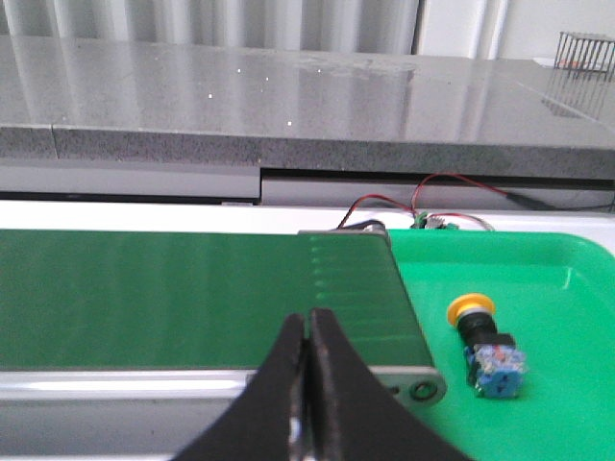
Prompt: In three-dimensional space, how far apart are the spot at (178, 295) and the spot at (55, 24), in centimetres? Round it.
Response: about 99 centimetres

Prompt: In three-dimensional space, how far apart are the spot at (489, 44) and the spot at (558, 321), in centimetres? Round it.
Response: about 88 centimetres

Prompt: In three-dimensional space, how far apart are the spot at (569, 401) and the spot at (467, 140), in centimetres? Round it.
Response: about 31 centimetres

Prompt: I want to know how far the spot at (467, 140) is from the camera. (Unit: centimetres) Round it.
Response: about 56 centimetres

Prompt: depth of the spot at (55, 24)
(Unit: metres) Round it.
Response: about 1.05 metres

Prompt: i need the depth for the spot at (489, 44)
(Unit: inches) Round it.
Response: about 44 inches

